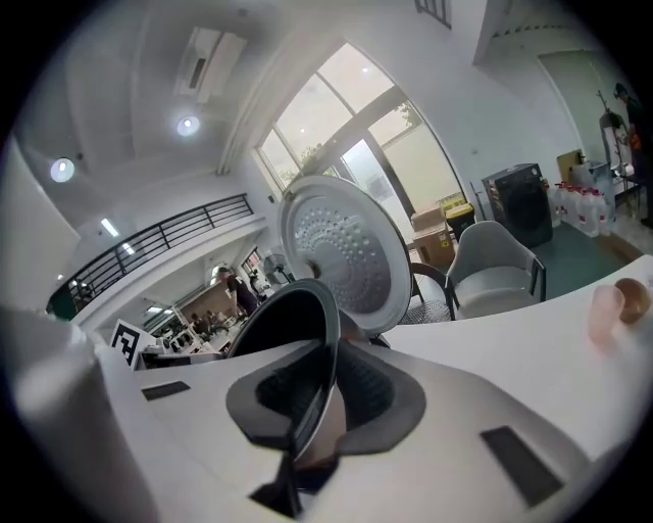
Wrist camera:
<question>Which has more distance from the camera: the surface at (307, 142) or the surface at (408, 157)?</question>
<answer>surface at (307, 142)</answer>
<question>In this photo, does the surface at (236, 157) lie less than 10 feet from the point the shot was taken from?</question>
<answer>No</answer>
<question>How distant is the surface at (452, 145) from the surface at (307, 142) (feet)? Leave out the unit.</question>
<answer>10.3</answer>
<question>Which one is less deep in the scene, the surface at (399, 161) or the surface at (452, 145)?</question>
<answer>surface at (452, 145)</answer>
<question>How far off is the surface at (454, 176) from whoever took this picture (feet)? Leave out the unit.</question>
<answer>6.7</answer>
<question>How far is the surface at (219, 173) from where the picture was taken (feet)? Leave out the unit.</question>
<answer>14.2</answer>
